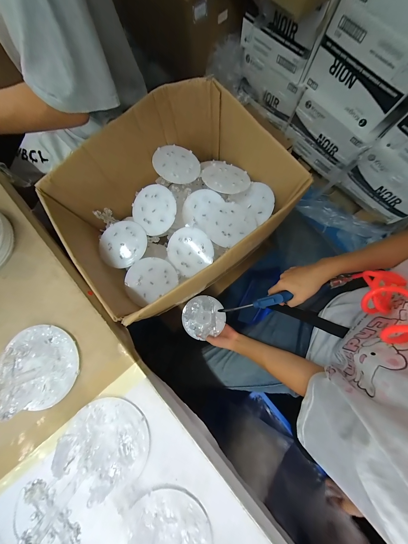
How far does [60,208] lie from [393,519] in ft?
2.147

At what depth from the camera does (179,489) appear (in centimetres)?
30.0

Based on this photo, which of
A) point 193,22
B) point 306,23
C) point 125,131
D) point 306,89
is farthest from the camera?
point 193,22

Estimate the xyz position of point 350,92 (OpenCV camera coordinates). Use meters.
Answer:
(0.589, -0.725, 0.793)

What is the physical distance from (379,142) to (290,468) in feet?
4.074

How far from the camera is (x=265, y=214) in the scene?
512mm

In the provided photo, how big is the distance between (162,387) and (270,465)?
1.428ft

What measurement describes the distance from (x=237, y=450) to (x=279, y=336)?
0.328 meters

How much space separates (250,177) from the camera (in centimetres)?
54.6

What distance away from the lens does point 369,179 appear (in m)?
0.930

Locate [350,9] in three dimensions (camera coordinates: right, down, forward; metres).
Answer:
(0.487, -0.870, 0.652)

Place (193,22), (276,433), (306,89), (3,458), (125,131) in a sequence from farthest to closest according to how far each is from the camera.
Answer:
(193,22) → (306,89) → (276,433) → (125,131) → (3,458)

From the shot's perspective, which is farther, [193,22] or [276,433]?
[193,22]

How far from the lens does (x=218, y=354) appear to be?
1.877 ft

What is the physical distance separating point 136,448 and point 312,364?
353 mm

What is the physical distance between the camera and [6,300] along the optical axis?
1.181ft

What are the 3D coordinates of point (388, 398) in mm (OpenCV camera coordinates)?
(210, 144, 224)

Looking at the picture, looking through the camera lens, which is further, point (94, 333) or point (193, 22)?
point (193, 22)

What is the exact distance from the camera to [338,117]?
877 mm

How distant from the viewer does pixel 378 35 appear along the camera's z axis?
25.53 inches

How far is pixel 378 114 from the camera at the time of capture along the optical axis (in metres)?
0.771

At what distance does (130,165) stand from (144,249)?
245 mm

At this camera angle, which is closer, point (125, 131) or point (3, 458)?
point (3, 458)
